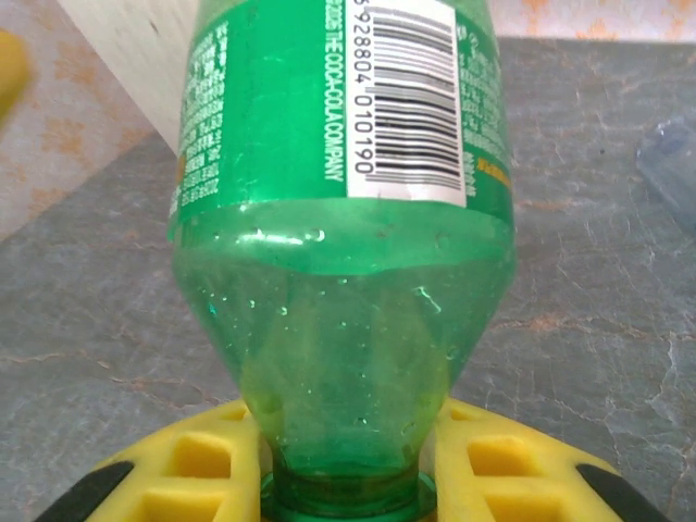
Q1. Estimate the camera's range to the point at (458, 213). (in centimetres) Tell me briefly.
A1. The point at (458, 213) appears at a camera distance of 5.8 cm.

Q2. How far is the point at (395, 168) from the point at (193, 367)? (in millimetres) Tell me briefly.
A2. distance from the point at (395, 168) to the point at (193, 367) is roughly 276 mm

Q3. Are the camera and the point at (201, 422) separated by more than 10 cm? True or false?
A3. false

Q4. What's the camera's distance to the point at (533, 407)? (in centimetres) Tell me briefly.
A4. In camera coordinates, the point at (533, 407) has a depth of 21.8 cm.

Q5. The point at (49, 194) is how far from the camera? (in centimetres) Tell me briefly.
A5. Along the camera's viewing axis, the point at (49, 194) is 56.6 cm out.

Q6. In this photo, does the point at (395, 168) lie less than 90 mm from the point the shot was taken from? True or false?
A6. true

